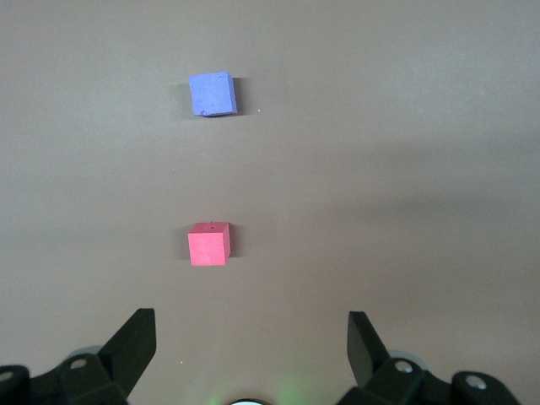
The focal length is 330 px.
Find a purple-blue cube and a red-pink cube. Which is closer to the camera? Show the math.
Purple-blue cube: pixel (213, 92), depth ≈ 49.4 cm
Red-pink cube: pixel (209, 245), depth ≈ 55.5 cm
Depths: 49.4 < 55.5
Closer: purple-blue cube
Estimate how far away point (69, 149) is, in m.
0.58
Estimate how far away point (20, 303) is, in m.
0.66
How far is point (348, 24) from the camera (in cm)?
52.0
